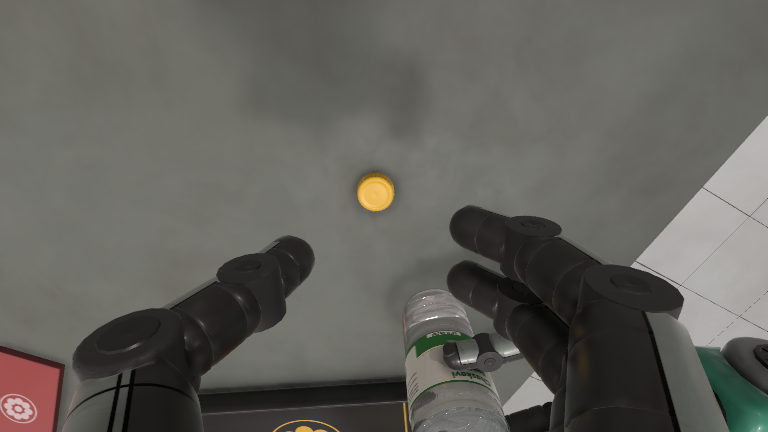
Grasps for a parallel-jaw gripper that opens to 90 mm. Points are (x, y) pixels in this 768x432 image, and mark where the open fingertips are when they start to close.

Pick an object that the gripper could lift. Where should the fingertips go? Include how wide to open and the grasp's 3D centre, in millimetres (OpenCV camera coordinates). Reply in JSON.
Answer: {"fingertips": [[346, 188], [405, 192]], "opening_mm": 51, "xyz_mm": [-7, -22, 284]}

